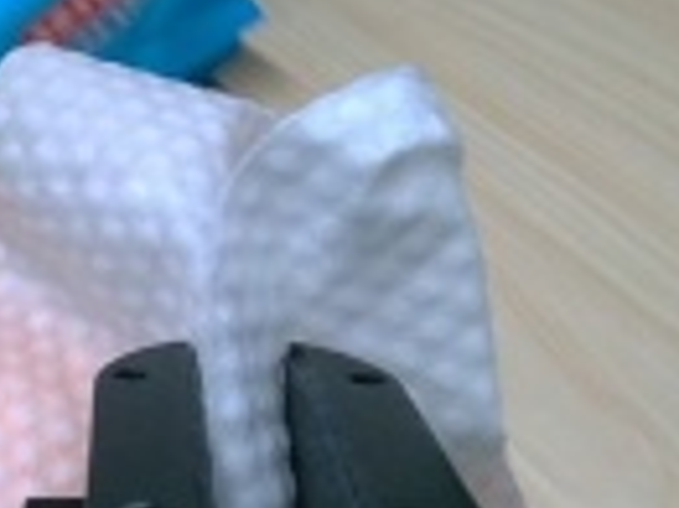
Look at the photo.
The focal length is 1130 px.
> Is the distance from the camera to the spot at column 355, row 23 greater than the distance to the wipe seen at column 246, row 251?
Yes
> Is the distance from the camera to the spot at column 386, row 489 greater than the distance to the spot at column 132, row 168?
No
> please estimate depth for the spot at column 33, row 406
Approximately 4.2 inches.
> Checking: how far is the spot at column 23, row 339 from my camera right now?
Its depth is about 4.5 inches.
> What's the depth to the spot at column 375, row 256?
About 4.3 inches.
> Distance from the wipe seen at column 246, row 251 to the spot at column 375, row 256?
About 0.5 inches.
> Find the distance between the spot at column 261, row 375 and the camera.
Looks like 3.9 inches.
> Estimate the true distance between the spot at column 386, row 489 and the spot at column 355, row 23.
14.3 inches
